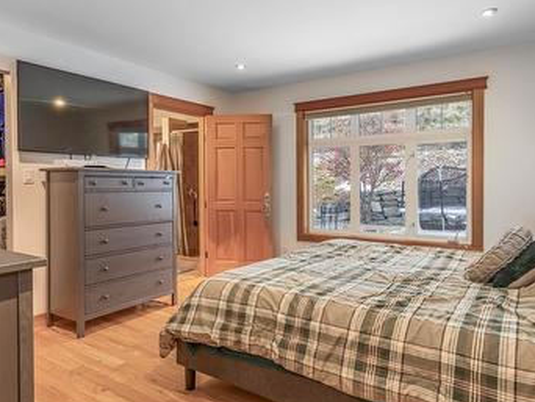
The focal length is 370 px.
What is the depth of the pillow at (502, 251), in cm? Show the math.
Opposite edges: (469, 280), (528, 229)
Real size ≈ 41.6 cm
Size in the image = sqrt((528 - 469)^2 + (280 - 229)^2) = 78 px
Distance = focal length * real size / size in the image = 370 * 41.6 / 78 = 197.3 cm
